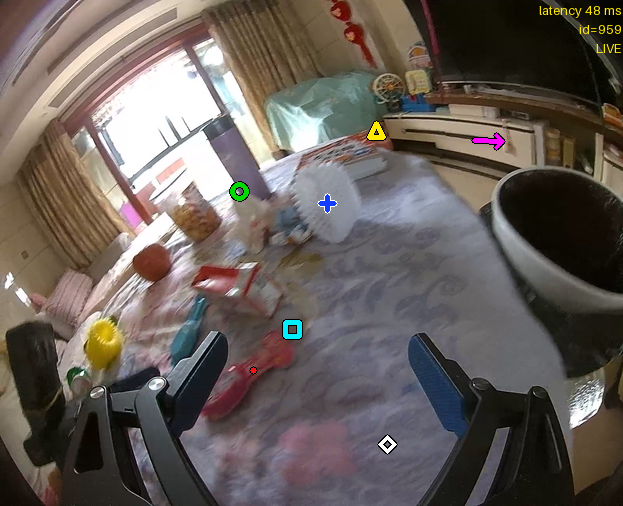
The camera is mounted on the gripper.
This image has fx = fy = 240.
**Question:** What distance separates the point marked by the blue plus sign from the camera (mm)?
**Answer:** 222 mm

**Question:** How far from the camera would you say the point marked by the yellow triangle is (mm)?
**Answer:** 1474 mm

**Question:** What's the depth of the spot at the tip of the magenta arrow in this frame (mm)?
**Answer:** 790 mm

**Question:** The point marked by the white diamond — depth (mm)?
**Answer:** 101 mm

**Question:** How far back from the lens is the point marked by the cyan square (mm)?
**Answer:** 188 mm

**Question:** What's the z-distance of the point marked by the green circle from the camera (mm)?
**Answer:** 420 mm

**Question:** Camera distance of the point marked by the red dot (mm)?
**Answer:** 165 mm

